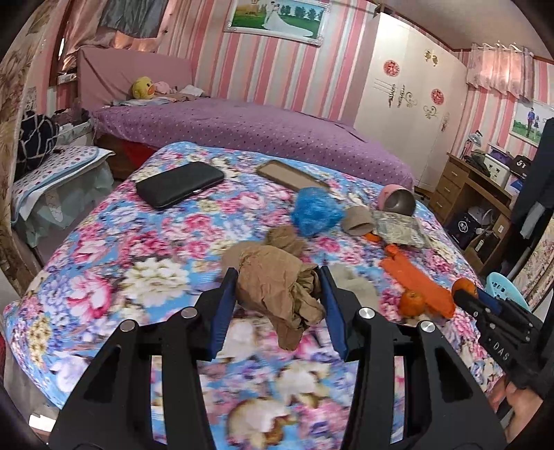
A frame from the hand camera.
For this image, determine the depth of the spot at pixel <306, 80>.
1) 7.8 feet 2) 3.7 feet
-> 1
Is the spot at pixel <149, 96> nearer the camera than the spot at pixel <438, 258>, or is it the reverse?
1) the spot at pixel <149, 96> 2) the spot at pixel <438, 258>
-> 2
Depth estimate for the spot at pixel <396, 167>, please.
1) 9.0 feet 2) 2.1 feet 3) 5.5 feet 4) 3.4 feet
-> 4
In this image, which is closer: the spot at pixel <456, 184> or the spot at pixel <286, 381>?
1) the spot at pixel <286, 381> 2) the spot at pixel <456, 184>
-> 1
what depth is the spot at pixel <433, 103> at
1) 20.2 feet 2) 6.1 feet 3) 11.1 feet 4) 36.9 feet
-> 2
